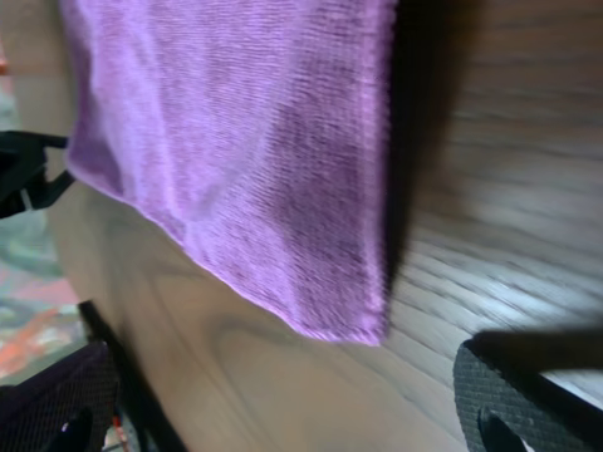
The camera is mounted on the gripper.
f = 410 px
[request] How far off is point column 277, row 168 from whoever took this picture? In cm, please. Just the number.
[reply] 11.3
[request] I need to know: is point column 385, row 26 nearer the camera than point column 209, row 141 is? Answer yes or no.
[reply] Yes
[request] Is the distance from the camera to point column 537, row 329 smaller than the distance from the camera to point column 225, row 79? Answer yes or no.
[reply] Yes
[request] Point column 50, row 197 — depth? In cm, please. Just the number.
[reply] 31.6
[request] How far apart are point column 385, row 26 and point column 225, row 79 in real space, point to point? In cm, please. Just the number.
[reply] 7.2
